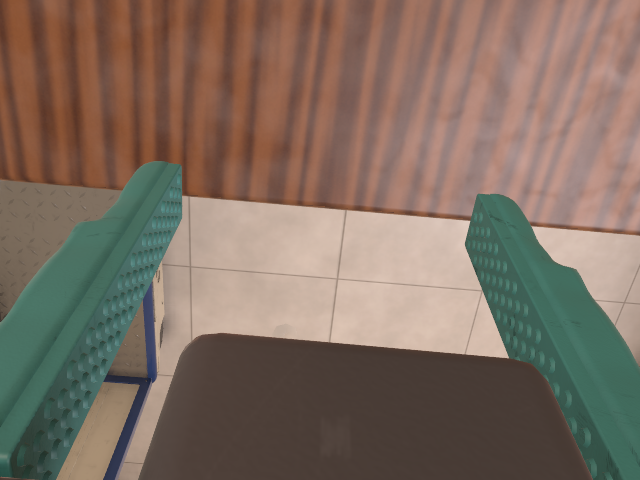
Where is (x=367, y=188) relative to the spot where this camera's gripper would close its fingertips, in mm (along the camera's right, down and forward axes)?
(37, -33, 325)

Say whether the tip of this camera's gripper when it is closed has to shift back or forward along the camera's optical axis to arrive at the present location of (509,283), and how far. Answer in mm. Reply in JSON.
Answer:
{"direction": "back", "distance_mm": 35}

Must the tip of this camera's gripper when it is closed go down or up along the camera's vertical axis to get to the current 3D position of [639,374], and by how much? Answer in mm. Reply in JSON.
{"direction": "down", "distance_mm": 33}

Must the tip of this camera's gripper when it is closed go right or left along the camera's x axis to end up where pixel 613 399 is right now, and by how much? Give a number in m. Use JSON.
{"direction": "right", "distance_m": 0.044}

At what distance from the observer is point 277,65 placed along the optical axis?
44.5cm

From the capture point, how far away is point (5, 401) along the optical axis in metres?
0.082

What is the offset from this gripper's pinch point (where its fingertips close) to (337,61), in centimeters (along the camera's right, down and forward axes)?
(1.1, -12.2, 27.5)

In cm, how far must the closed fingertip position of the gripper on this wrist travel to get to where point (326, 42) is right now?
30.0

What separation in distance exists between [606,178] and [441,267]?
0.934 meters

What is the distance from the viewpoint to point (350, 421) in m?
0.043

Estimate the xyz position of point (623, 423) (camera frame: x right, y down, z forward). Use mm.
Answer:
(46, 28, 91)

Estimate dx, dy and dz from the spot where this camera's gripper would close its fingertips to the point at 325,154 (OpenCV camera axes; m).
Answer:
(0.002, -0.059, 0.311)

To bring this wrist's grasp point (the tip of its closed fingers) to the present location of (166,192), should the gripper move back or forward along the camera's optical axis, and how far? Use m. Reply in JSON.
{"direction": "back", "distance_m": 0.020}

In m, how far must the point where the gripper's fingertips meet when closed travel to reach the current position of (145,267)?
0.056

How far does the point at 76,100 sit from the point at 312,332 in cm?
111.7

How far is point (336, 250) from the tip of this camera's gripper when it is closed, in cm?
122.5

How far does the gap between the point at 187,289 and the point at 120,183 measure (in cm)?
98.4

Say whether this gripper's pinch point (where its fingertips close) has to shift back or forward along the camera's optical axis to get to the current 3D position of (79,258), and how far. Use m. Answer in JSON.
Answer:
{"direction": "back", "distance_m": 0.053}

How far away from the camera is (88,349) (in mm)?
102

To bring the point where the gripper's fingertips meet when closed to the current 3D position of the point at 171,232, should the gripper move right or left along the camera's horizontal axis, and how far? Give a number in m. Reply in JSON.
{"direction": "left", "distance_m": 0.040}
